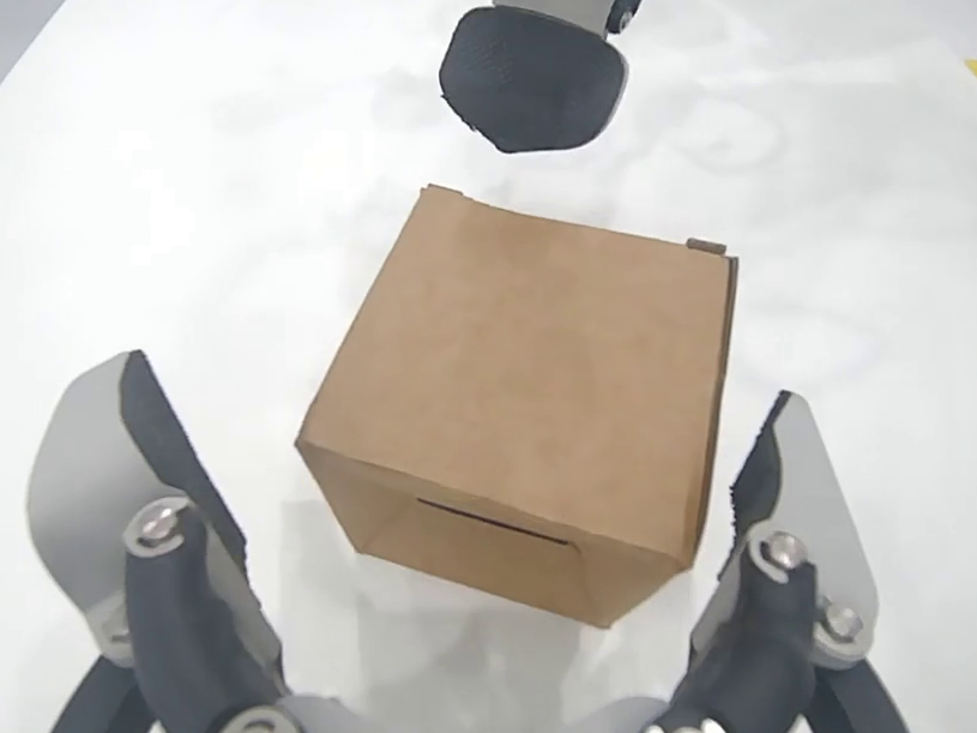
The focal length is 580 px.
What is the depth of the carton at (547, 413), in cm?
11.9
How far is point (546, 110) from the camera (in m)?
0.17
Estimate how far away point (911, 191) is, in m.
0.28
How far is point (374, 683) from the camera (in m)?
0.16
